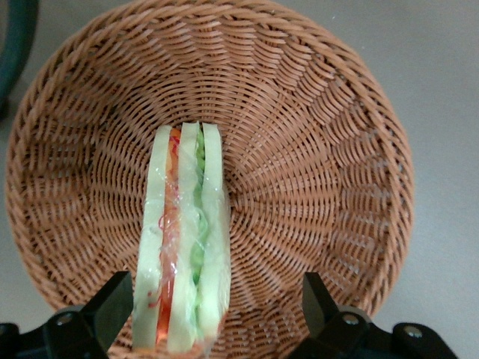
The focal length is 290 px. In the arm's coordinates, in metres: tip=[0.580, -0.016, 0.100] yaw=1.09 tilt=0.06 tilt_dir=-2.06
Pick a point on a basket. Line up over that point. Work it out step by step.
Basket: pixel (322, 150)
Going straight down, the gripper lands at: (220, 276)
Offset right in the picture: about 0.073 m
Offset up in the picture: about 0.065 m
Picture right, in the arm's axes = (cos(yaw), sin(yaw)) = (cos(1.09), sin(1.09)) = (0.462, 0.887)
Picture up, in the arm's axes = (-sin(yaw), cos(yaw)) = (-0.887, 0.462)
Move = offset right * picture right + offset up * picture up = 0.073 * (0.462, 0.887) + 0.065 * (-0.887, 0.462) = (-0.024, 0.095) m
Goal = tip + move = (0.580, -0.016) + (-0.024, 0.095) = (0.556, 0.079) m
Distance to move = sqrt((-0.024)^2 + 0.095^2) = 0.098 m
Lined up before moving (within 0.02 m)? 0.098 >= 0.02, so no
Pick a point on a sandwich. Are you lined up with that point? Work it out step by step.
Sandwich: pixel (182, 246)
Going straight down, the gripper lands at: (220, 276)
Offset right in the picture: about -0.021 m
Offset up in the picture: about 0.016 m
Picture right, in the arm's axes = (cos(yaw), sin(yaw)) = (cos(1.09), sin(1.09)) = (0.462, 0.887)
Picture up, in the arm's axes = (-sin(yaw), cos(yaw)) = (-0.887, 0.462)
Move = offset right * picture right + offset up * picture up = -0.021 * (0.462, 0.887) + 0.016 * (-0.887, 0.462) = (-0.024, -0.011) m
Goal = tip + move = (0.580, -0.016) + (-0.024, -0.011) = (0.556, -0.027) m
Distance to move = sqrt((-0.024)^2 + (-0.011)^2) = 0.026 m
Lined up (within 0.02 m)? 0.026 >= 0.02, so no
